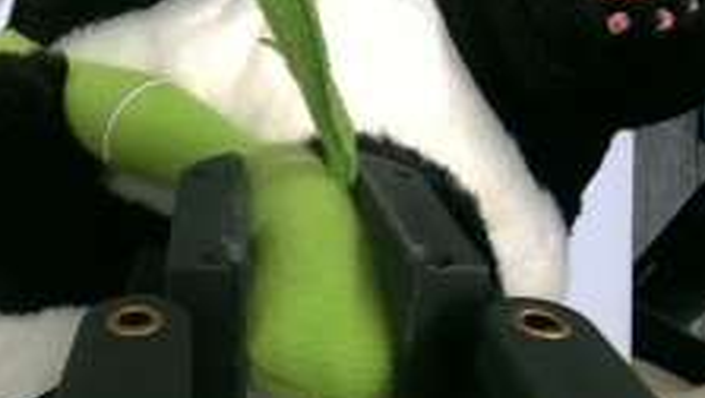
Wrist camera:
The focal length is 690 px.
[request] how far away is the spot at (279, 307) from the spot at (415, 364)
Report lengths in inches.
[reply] Looks like 0.7 inches.
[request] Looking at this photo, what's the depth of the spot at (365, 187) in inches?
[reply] 3.8 inches or so.
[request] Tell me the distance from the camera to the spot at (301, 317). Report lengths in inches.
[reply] Roughly 3.3 inches.
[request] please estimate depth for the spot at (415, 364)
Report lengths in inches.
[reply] 3.2 inches from the camera.
